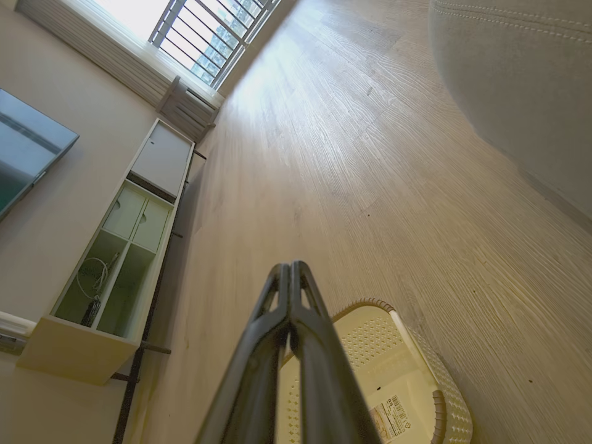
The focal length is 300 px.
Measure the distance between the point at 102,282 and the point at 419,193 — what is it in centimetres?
147.0

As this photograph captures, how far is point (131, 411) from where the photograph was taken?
137.0cm

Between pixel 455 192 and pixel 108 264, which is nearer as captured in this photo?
pixel 455 192

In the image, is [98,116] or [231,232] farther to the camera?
[98,116]

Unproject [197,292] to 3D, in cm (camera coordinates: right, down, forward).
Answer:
(-46.5, 33.4, 142.6)

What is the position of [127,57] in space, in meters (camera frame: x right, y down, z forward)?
(-1.638, -1.604, 2.867)

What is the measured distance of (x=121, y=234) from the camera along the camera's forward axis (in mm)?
1524

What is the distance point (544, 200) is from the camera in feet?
1.588

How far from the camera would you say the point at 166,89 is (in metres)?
3.063

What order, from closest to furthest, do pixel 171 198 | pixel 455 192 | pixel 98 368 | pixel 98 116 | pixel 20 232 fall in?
1. pixel 455 192
2. pixel 98 368
3. pixel 20 232
4. pixel 171 198
5. pixel 98 116

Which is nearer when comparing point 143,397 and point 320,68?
point 143,397

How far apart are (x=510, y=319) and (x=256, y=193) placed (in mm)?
1157

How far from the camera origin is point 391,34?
1.144 m

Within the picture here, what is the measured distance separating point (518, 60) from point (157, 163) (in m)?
2.209

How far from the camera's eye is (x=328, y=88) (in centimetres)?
137.5

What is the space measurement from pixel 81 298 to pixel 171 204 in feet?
2.409

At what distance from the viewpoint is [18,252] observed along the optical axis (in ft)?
4.689

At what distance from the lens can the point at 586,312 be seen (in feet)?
1.260

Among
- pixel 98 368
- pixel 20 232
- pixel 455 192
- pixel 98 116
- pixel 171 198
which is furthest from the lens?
pixel 98 116

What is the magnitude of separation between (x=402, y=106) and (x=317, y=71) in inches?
33.60

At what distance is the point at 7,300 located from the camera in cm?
127.7

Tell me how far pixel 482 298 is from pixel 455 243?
0.371 feet

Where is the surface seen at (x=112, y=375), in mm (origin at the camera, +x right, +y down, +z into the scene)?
(-871, 732, 1405)
